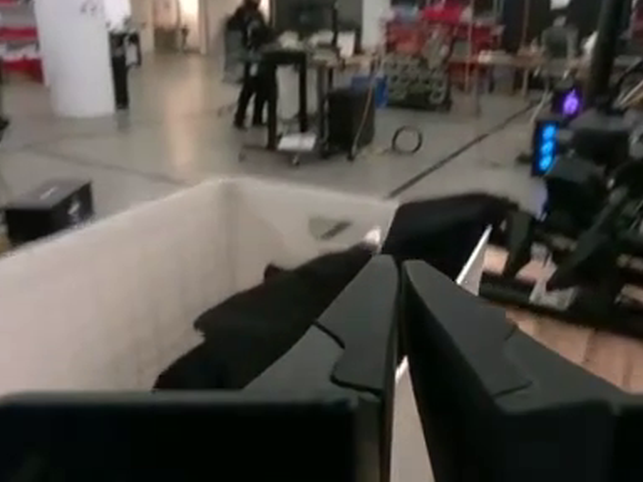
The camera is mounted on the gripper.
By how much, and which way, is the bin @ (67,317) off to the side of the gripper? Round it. 9 inches left
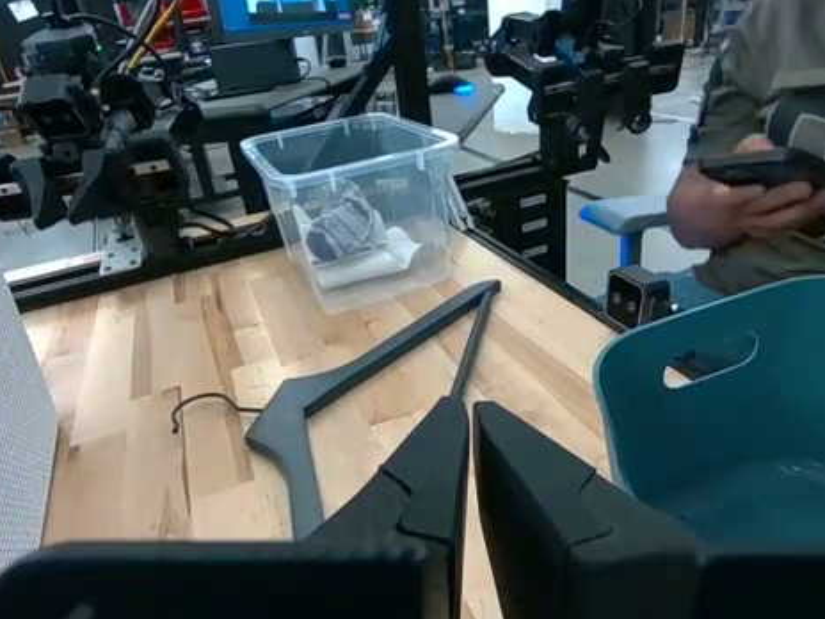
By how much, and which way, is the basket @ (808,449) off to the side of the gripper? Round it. 9 inches right
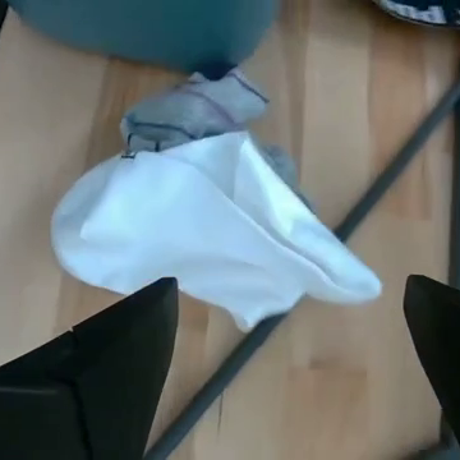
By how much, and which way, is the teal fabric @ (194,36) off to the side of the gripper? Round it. 2 inches left
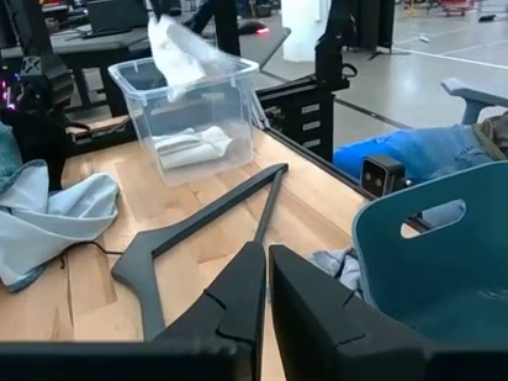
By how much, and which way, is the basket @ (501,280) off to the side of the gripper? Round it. 9 inches right
